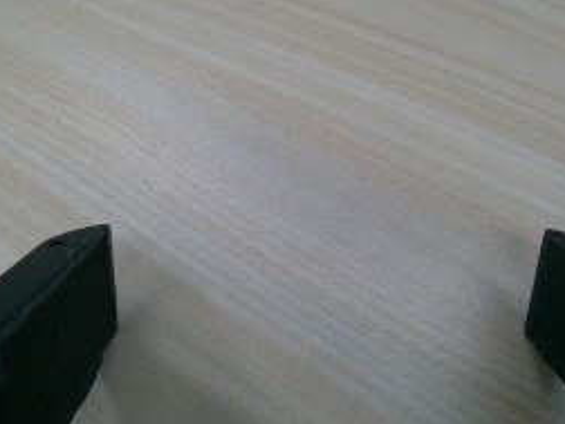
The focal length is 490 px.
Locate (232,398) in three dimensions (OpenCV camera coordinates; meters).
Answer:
(-0.010, 0.037, 0.097)

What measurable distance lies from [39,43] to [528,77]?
14.0cm

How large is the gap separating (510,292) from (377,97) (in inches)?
2.35

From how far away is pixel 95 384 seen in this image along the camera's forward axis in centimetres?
9.8

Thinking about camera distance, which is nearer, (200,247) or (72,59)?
(200,247)

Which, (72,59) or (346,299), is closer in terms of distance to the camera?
(346,299)

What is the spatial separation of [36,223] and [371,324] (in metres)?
0.08

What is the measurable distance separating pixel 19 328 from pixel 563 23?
6.40 inches

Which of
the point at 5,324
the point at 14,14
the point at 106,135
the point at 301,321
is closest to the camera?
the point at 5,324

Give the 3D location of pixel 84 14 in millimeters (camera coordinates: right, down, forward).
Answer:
(-60, -60, 146)

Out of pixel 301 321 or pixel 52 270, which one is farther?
pixel 301 321

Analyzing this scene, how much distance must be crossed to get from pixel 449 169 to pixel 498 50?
0.150 ft

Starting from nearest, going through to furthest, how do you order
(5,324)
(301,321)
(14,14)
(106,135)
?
(5,324) → (301,321) → (106,135) → (14,14)

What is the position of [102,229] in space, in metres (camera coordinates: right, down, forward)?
(-0.029, 0.003, 0.077)

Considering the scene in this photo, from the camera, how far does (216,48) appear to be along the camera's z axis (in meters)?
0.14

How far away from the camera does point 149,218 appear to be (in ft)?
0.38

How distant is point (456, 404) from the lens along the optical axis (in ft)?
0.32

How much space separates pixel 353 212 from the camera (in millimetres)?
116

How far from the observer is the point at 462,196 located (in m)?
0.12

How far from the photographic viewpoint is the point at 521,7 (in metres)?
0.15

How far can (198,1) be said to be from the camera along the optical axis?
0.15 metres

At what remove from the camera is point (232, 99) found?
0.432ft

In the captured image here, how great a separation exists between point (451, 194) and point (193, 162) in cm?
6.4
